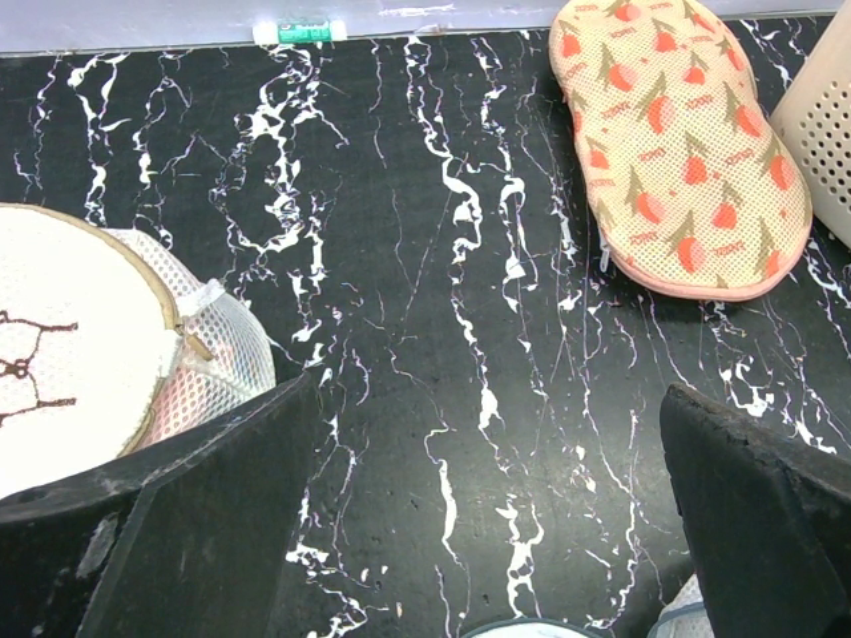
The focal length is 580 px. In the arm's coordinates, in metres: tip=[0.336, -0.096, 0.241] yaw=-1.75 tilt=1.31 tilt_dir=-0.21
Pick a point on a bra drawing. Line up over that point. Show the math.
Bra drawing: pixel (12, 368)
Where the gripper would land: (454, 511)
Gap right in the image ≈ -0.218 m
Gap up in the image ≈ 0.050 m
Image right, in the arm's axes = (cos(yaw), sin(yaw)) = (cos(-1.75), sin(-1.75)) = (-0.178, -0.984)
Image up, in the arm's axes = (-sin(yaw), cos(yaw)) = (0.984, -0.178)
Move = gap right × image right + gap up × image up = -0.218 × (-0.178, -0.984) + 0.050 × (0.984, -0.178) = (0.088, 0.206) m
Goal = tip + move = (0.336, -0.096) + (0.088, 0.206) = (0.424, 0.110) m
Distance to move = √(0.088² + 0.206²) = 0.224 m
Lined up before moving (within 0.02 m)? 0.224 ≥ 0.02, so no
